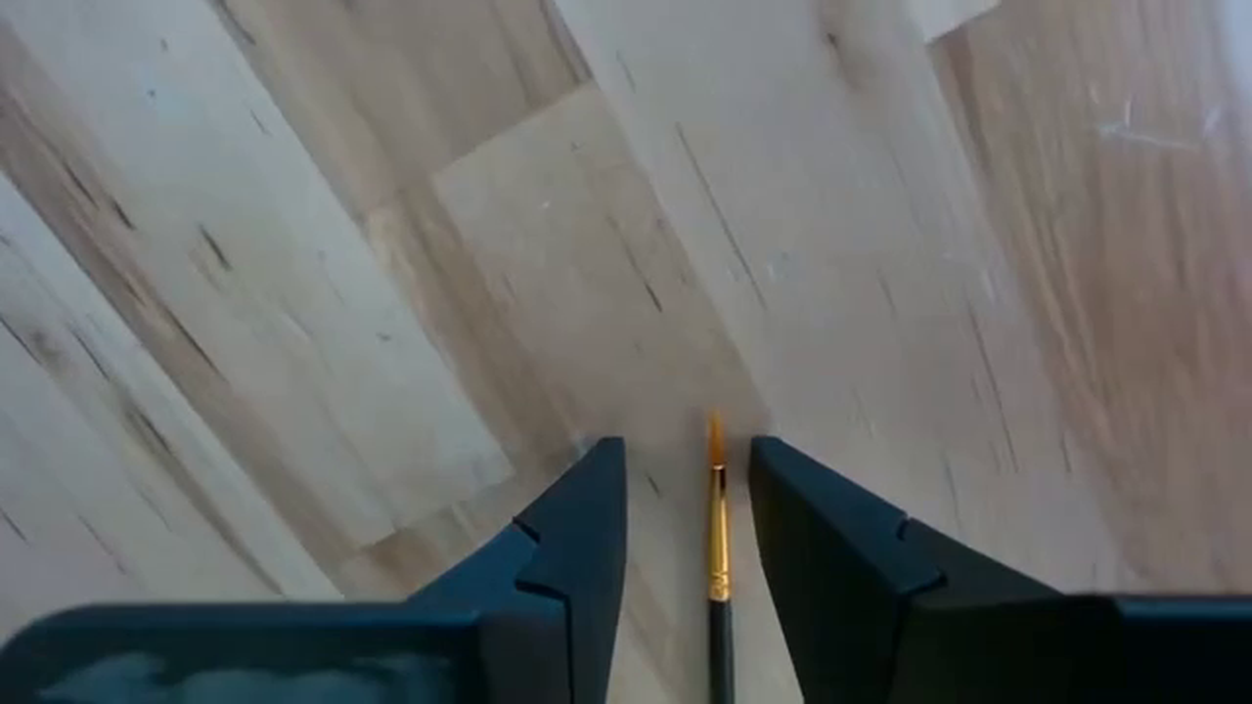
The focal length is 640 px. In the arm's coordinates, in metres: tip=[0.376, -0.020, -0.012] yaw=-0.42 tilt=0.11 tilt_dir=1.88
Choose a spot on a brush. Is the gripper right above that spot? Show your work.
Brush: at (718, 548)
Where the gripper would land: (700, 455)
Gap right in the image ≈ 0.004 m
Gap up in the image ≈ -0.018 m
Image right, in the arm's axes = (cos(yaw), sin(yaw)) = (cos(-0.42), sin(-0.42)) = (0.913, -0.408)
Image up, in the arm's axes = (-sin(yaw), cos(yaw)) = (0.408, 0.913)
Move = gap right × image right + gap up × image up = 0.004 × (0.913, -0.408) + (-0.018) × (0.408, 0.913) = (-0.004, -0.018) m
Goal = tip + move = (0.376, -0.020) + (-0.004, -0.018) = (0.372, -0.038) m
Distance to move = √((-0.004)² + (-0.018)²) = 0.018 m
Lined up (within 0.02 m)? 0.018 < 0.02, so yes
